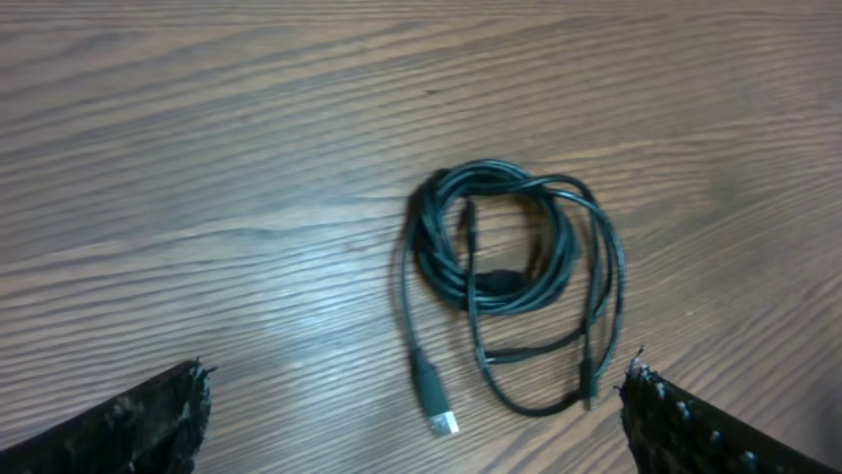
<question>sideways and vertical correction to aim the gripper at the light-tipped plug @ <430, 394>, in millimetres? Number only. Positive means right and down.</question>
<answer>(+5, +108)</answer>
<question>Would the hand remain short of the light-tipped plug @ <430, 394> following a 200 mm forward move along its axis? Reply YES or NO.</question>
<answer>NO.</answer>
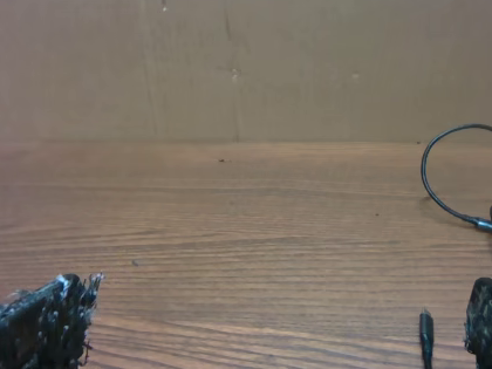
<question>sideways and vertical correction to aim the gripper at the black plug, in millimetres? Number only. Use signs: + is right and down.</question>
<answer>(+111, +175)</answer>
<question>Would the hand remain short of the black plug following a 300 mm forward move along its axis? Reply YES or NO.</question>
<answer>NO.</answer>
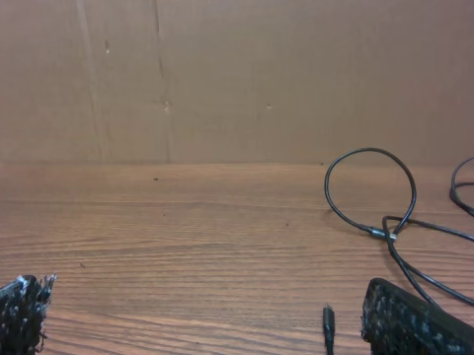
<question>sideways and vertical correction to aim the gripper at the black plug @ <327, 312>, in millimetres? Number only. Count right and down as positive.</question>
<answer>(+112, +175)</answer>
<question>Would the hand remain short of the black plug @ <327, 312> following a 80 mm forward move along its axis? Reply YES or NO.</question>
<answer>YES.</answer>
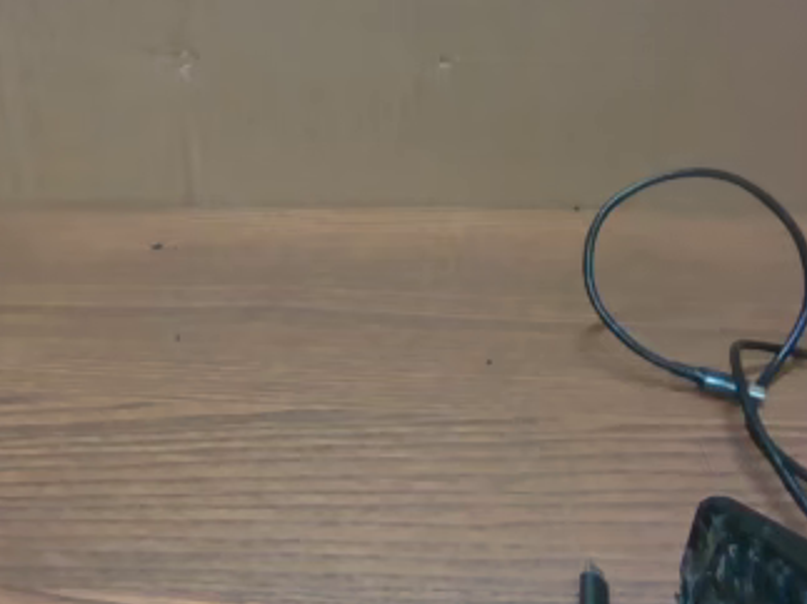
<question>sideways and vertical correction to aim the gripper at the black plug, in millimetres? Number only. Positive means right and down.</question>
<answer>(+112, +175)</answer>
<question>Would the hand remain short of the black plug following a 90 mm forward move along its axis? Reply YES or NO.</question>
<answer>YES.</answer>
